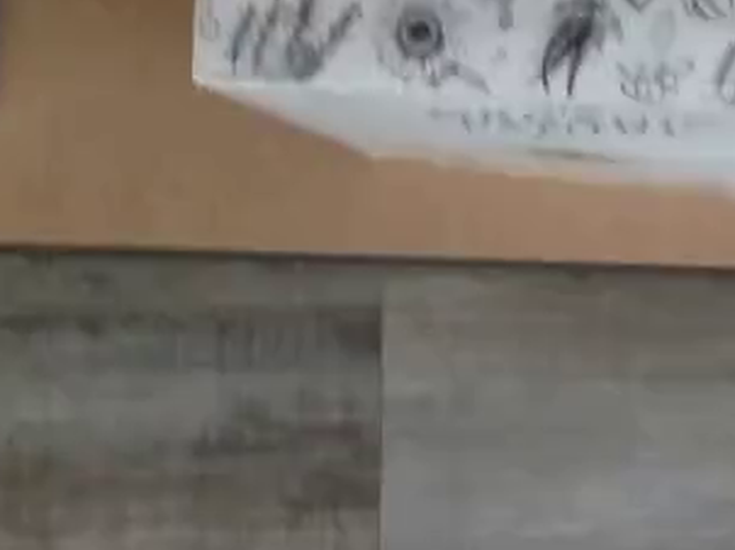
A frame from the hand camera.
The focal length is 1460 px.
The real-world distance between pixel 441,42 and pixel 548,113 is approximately 2.3 centimeters.
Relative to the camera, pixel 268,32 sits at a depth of 22.5 centimeters.
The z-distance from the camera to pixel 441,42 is 22.0 centimeters.
